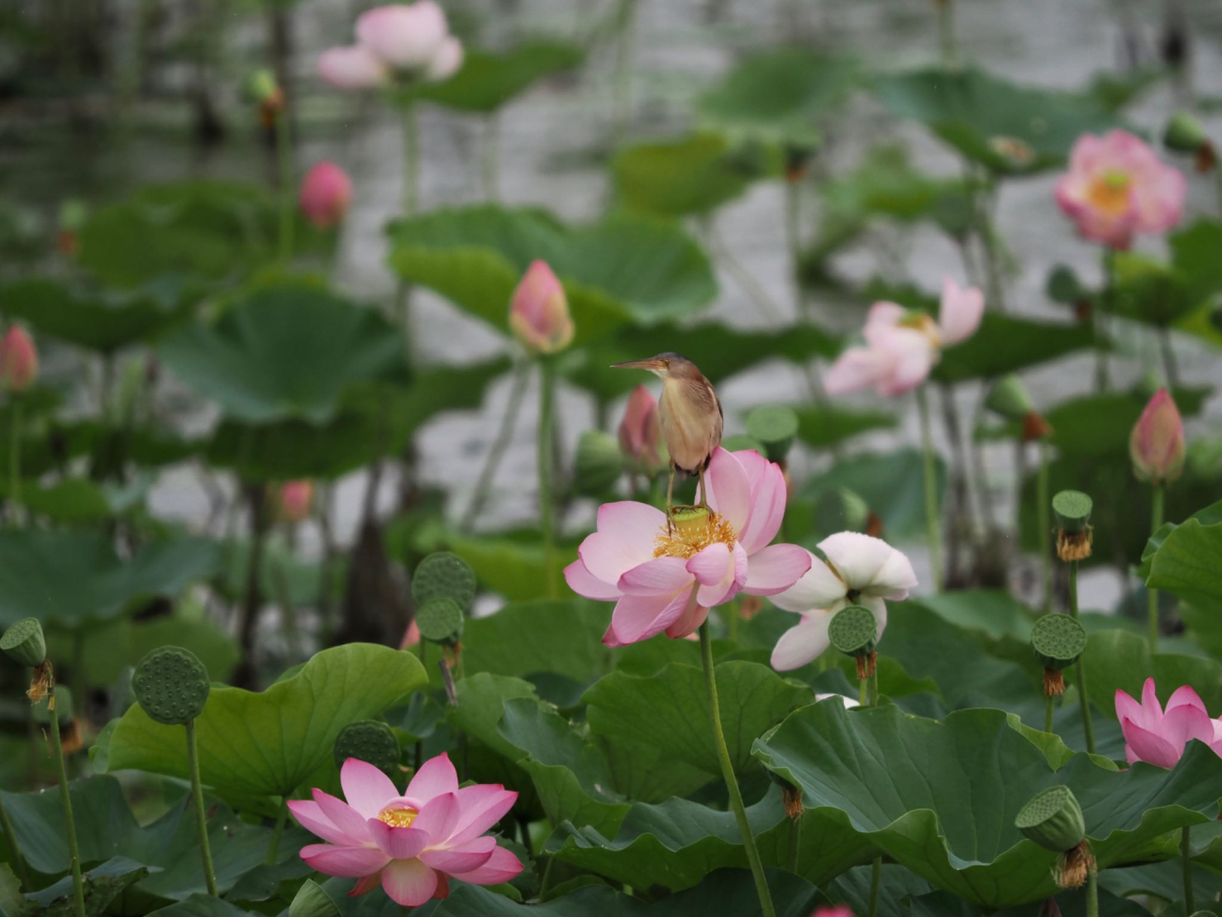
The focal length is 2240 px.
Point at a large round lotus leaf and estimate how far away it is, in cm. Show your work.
Position in the image: (270, 722)
Edge pixels: (96, 768), (424, 675)
Apparent size = √((424 - 96)² + (768 - 675)²) = 341 px
Physical size ≈ 37.7 cm
Depth = focal length × physical size / apparent size = 2240 × 37.7 / 341 = 247.6 cm
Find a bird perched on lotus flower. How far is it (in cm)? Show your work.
Position in the image: (684, 416)
Edge pixels: (670, 352), (704, 505)
Apparent size = √((704 - 670)² + (505 - 352)²) = 157 px
Physical size ≈ 14.7 cm
Depth = focal length × physical size / apparent size = 2240 × 14.7 / 157 = 209.7 cm
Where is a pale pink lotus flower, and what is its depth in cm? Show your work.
Position in the image: (690, 553)
Edge pixels: (579, 594), (782, 508)
Apparent size = √((782 - 579)² + (594 - 508)²) = 220 px
Physical size ≈ 21.2 cm
Depth = focal length × physical size / apparent size = 2240 × 21.2 / 220 = 215.9 cm
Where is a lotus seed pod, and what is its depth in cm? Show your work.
Position in the image: (171, 685)
Edge pixels: (149, 651), (192, 719)
Apparent size = √((192 - 149)² + (719 - 651)²) = 80 px
Physical size ≈ 8.2 cm
Depth = focal length × physical size / apparent size = 2240 × 8.2 / 80 = 229.6 cm
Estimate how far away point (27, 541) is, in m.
4.19
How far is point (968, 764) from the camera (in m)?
2.38
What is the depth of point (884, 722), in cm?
237.4
